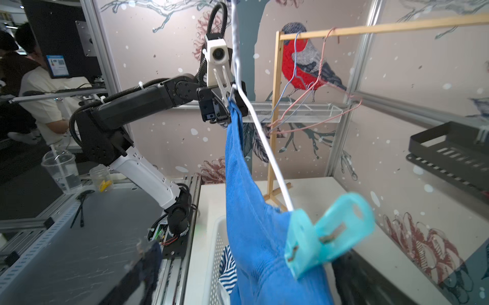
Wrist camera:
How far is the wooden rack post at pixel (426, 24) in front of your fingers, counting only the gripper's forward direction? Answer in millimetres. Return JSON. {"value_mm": 277}
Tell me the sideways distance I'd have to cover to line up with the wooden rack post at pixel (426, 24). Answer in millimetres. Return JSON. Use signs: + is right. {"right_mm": 296}
